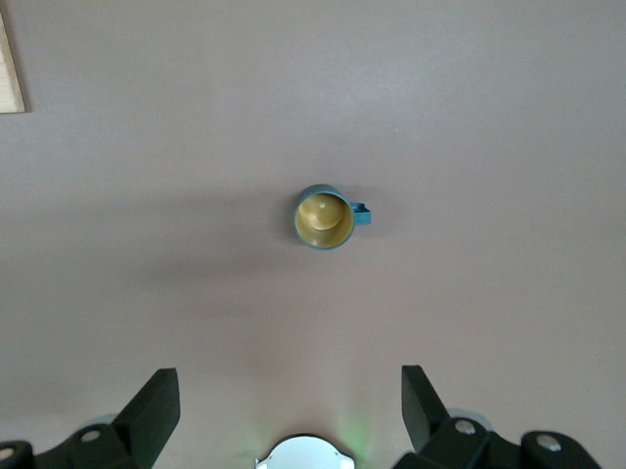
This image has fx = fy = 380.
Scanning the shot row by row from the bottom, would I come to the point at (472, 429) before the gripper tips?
Yep.
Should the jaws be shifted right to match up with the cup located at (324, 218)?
yep
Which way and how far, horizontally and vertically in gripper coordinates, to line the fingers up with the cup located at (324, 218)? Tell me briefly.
Move 28 millimeters to the right and 38 millimeters up.
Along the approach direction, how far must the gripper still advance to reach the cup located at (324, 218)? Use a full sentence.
To be level with the cup located at (324, 218), the gripper must still advance 419 millimeters.
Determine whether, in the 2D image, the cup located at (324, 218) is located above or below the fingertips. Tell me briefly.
The cup located at (324, 218) appears above the fingertips in the 2D image.
